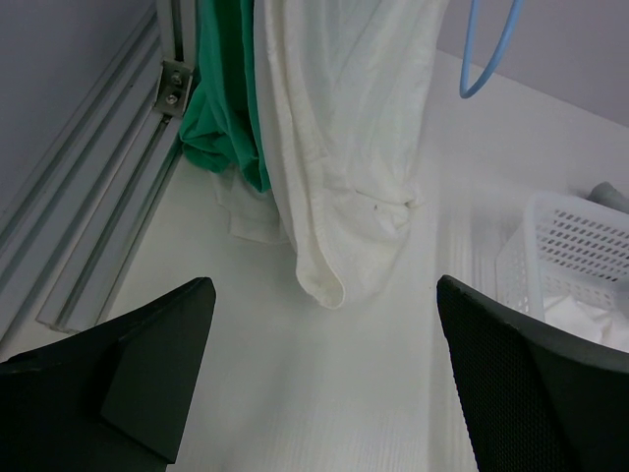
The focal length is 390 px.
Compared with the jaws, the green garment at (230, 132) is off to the left.
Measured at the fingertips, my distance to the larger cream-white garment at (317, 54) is 13.4 centimetres.
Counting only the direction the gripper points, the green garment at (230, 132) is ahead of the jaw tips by 15.7 centimetres.
